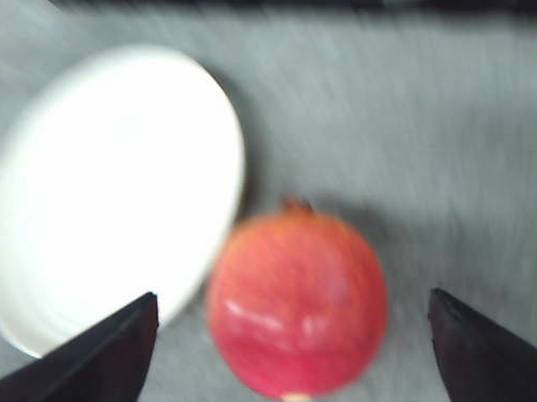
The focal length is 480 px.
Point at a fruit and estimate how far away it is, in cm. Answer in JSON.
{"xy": [298, 298], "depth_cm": 17.7}
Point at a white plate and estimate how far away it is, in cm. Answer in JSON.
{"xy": [111, 192], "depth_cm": 32.3}
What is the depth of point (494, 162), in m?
0.232
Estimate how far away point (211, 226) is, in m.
0.280
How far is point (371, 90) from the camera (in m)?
0.271
